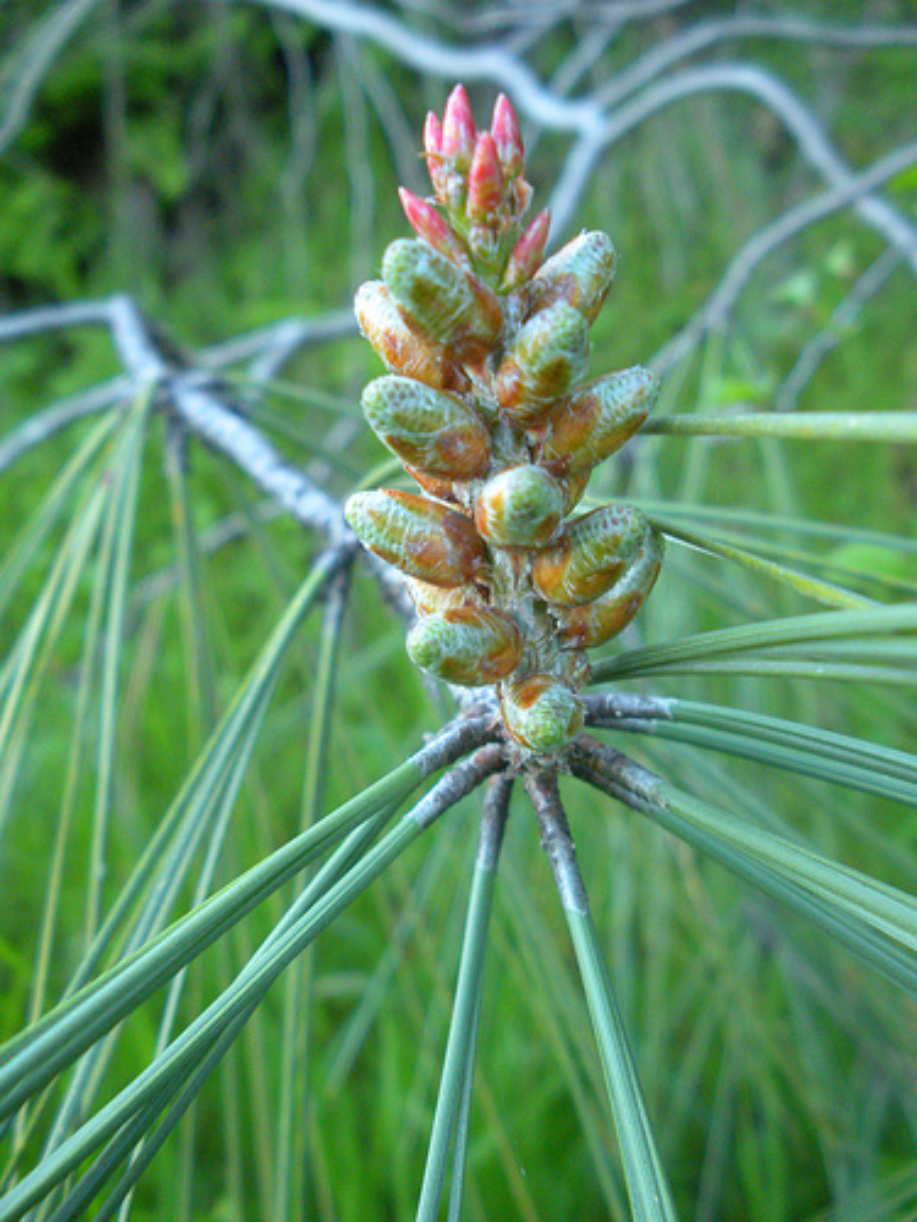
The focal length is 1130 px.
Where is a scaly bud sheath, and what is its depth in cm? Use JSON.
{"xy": [419, 536], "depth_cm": 8.5}
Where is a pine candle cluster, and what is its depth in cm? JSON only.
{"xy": [502, 433], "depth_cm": 8.8}
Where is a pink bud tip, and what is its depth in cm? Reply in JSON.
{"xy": [485, 179], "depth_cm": 8.0}
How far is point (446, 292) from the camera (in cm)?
7.8
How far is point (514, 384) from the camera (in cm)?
8.2
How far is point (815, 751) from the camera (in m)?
0.08
